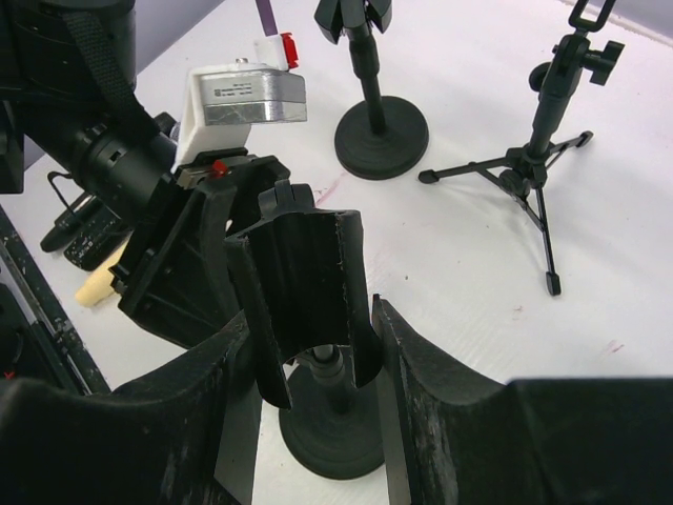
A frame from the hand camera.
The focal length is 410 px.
Operator: What's the distance to point (x=352, y=81) from the camera position? A rough figure will do. Answer in a sentence.
Robot: The camera is 53 cm from point (x=352, y=81).
Operator: How far off is point (x=302, y=118) from whoever took this picture? A rough figure will do. Tell me briefly.
Robot: Maybe 21 cm.
Operator: Estimate how far point (x=195, y=364) lies from point (x=302, y=118) in the physical scene. A rough figure will do. Tell me briefly.
Robot: Somewhere around 16 cm.
Operator: In terms of depth, which comes first from the camera: point (x=133, y=51) or point (x=195, y=364)? Tell me briefly.
Robot: Point (x=195, y=364), I think.
